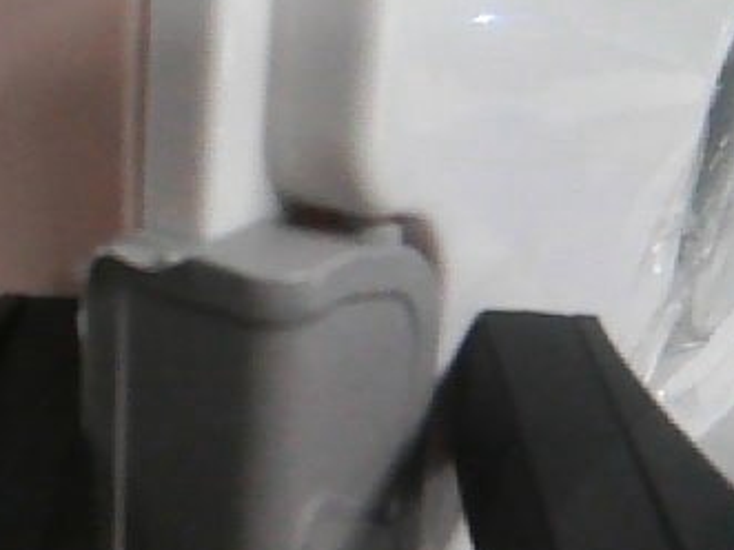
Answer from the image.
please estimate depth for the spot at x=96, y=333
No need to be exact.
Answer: 0.09 m.
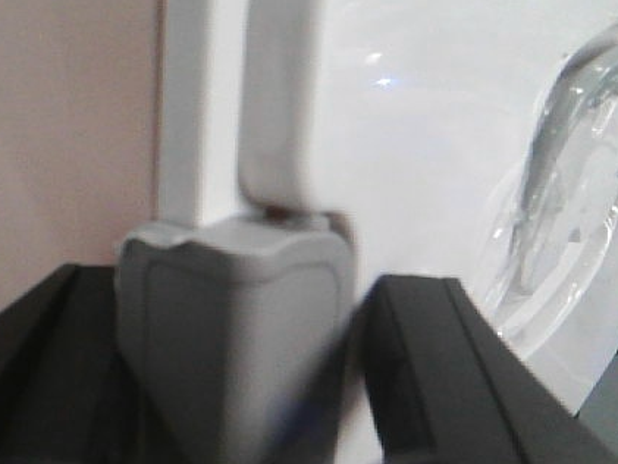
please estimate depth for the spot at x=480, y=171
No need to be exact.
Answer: 0.16 m.
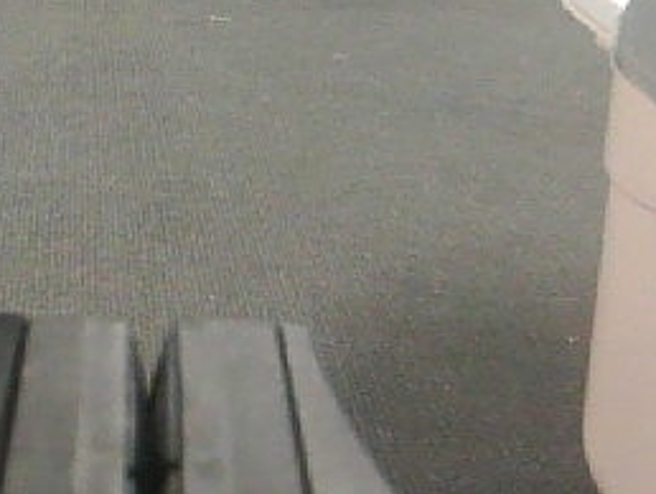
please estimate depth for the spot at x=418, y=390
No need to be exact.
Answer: 0.40 m.
